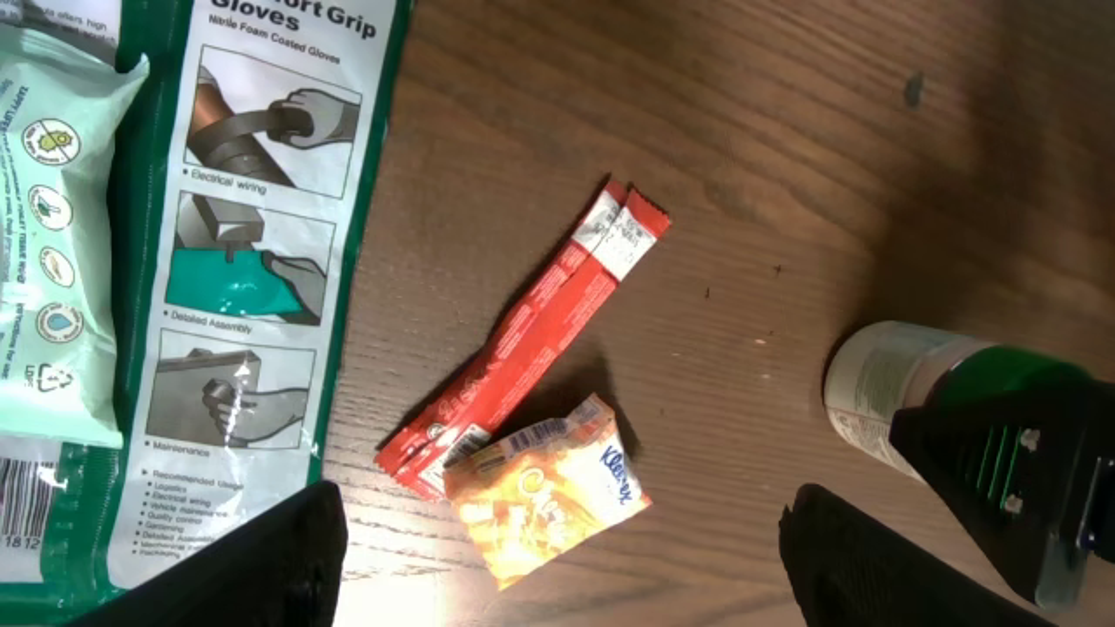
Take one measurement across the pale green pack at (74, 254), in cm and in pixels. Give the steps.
Physical span ≈ 12.3 cm
Opposite edges: (74, 47), (74, 441)
Apparent span = 441 - 47 = 394 px
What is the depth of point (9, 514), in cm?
19.1
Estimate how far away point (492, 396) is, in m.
0.229
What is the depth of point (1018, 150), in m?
0.296
